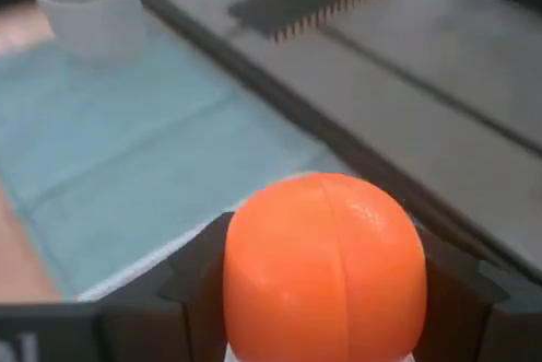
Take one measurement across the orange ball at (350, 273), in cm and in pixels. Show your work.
Actual span ~ 4.4 cm
Opposite edges: (224, 273), (425, 273)
Span in pixels = 425 - 224 = 201 px
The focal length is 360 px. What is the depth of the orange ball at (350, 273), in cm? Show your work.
Distance from the camera = focal length * actual span / span in pixels = 360 * 4.4 / 201 = 7.9 cm
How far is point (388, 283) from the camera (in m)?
0.074
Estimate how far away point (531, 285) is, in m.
0.062
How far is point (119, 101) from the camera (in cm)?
36.2
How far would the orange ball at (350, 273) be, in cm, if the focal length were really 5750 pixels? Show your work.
Distance from the camera = focal length * actual span / span in pixels = 5750 * 4.4 / 201 = 125.9 cm
